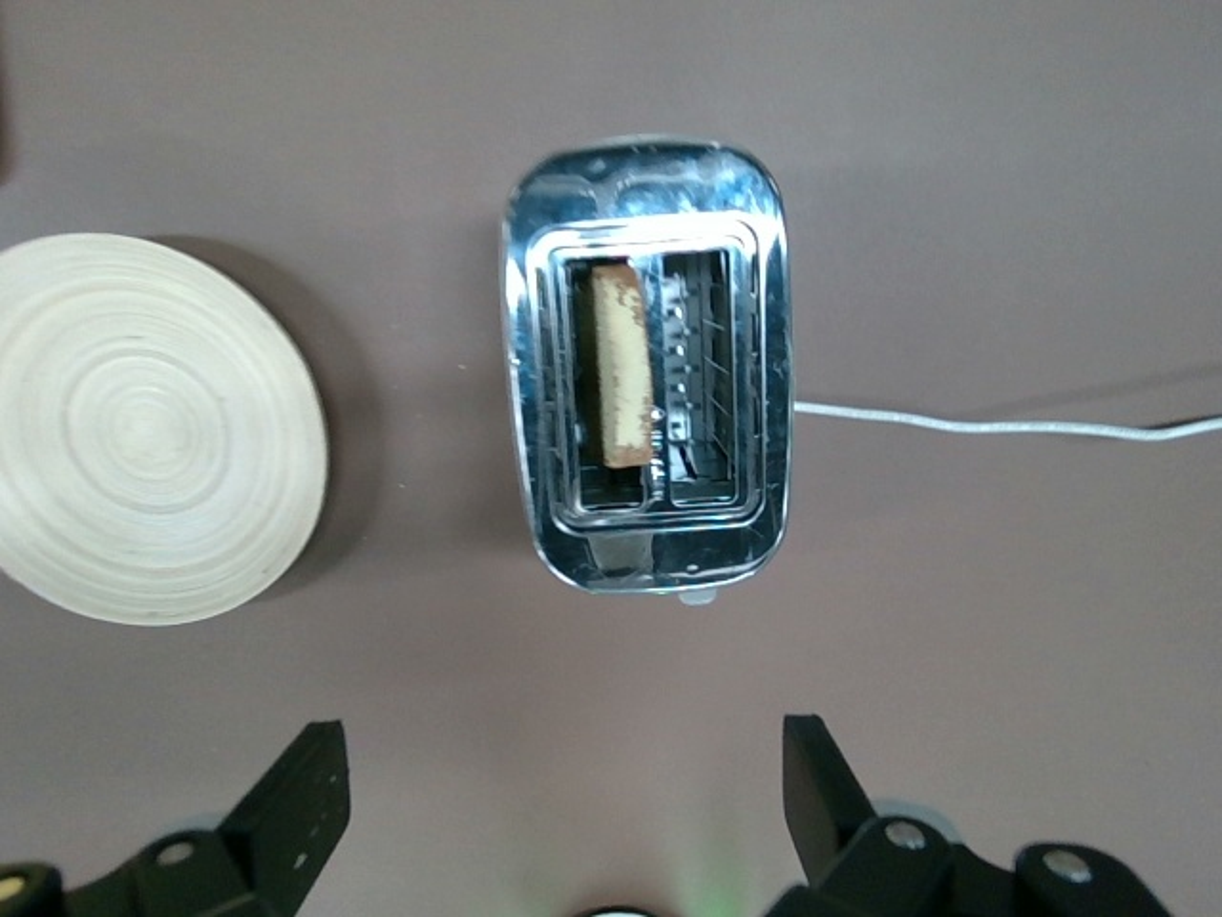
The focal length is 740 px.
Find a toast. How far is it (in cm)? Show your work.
Pixel: (615, 362)
Edge pixels: (616, 264), (630, 466)
Size in pixels = √((630 - 616)² + (466 - 264)²) = 202 px
True size ≈ 10.3 cm
Depth = focal length · true size / size in pixels = 740 · 10.3 / 202 = 37.7 cm
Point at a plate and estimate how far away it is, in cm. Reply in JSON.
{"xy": [149, 451], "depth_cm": 58.3}
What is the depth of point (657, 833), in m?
0.68
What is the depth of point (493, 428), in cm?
59.1
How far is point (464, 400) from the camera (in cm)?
58.6
